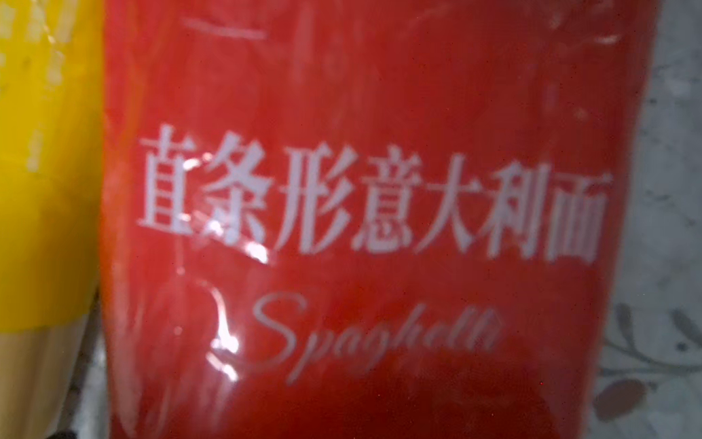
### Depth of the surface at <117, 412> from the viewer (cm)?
Roughly 6.4 cm

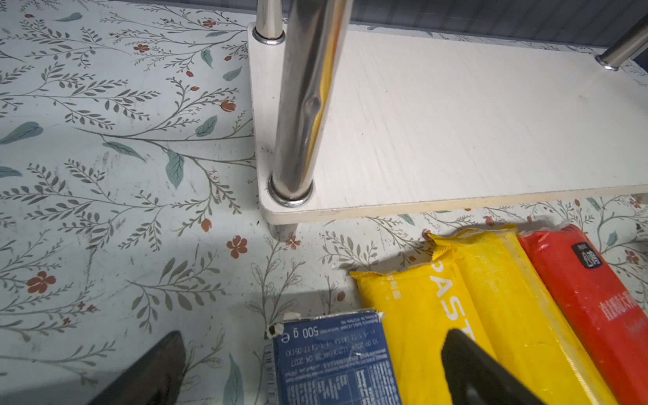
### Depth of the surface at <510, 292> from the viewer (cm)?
Roughly 21.0 cm

